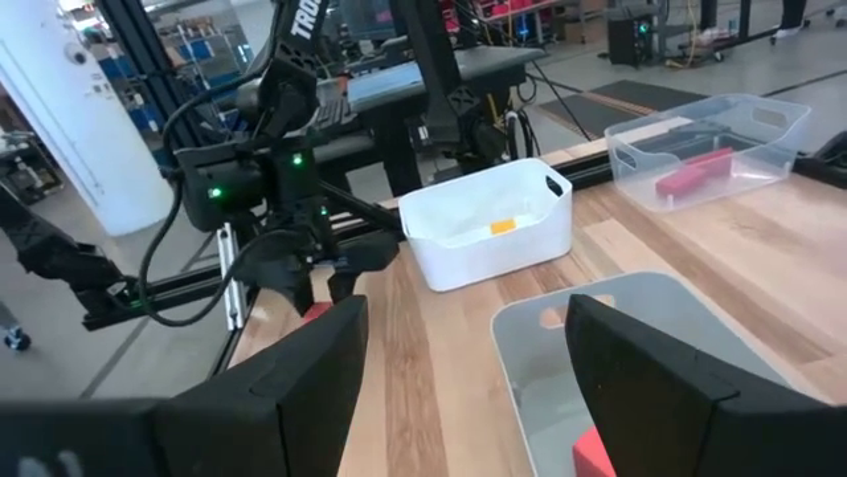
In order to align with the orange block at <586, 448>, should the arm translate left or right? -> Going by the photo, right.
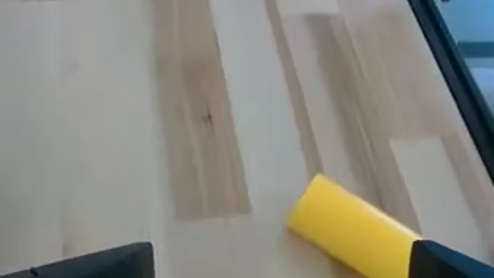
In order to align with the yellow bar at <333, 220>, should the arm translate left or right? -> Going by the photo, right.
